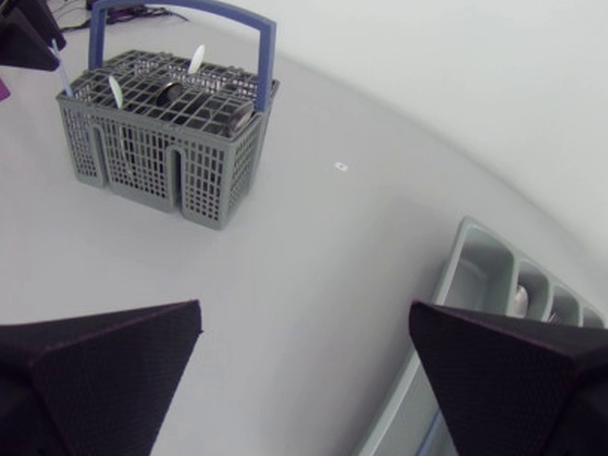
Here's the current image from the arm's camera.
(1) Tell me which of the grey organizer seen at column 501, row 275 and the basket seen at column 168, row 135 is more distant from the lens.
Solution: The grey organizer
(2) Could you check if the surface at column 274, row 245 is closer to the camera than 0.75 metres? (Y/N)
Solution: Y
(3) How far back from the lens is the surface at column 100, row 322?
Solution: 0.067 metres
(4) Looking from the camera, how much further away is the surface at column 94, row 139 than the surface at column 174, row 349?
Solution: 0.212 metres
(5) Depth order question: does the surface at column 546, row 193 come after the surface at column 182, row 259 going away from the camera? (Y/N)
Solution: Y
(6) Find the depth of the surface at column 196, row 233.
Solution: 0.351 metres
